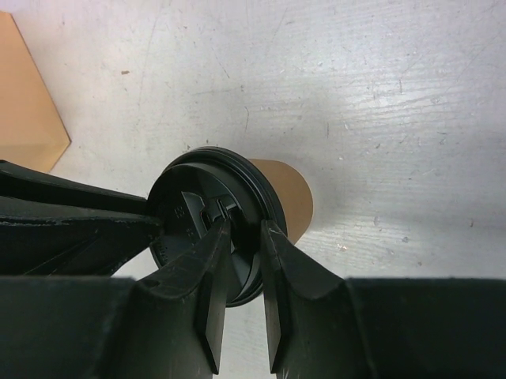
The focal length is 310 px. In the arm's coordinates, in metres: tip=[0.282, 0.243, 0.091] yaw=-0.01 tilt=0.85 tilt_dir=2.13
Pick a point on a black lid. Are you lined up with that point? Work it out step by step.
Black lid: at (209, 185)
Going straight down, the gripper lands at: (245, 227)
Offset right in the image ≈ -0.018 m
Offset up in the image ≈ 0.020 m
Image right, in the arm's axes = (cos(yaw), sin(yaw)) = (cos(-0.01), sin(-0.01)) = (1.000, -0.010)
Image up, in the arm's axes = (-sin(yaw), cos(yaw)) = (0.010, 1.000)
Move = offset right × image right + offset up × image up = -0.018 × (1.000, -0.010) + 0.020 × (0.010, 1.000) = (-0.018, 0.020) m
New position = tip + move = (0.282, 0.243) + (-0.018, 0.020) = (0.264, 0.263) m
Distance to move = √((-0.018)² + 0.020²) = 0.027 m
Lined up (within 0.02 m)? 0.027 ≥ 0.02, so no
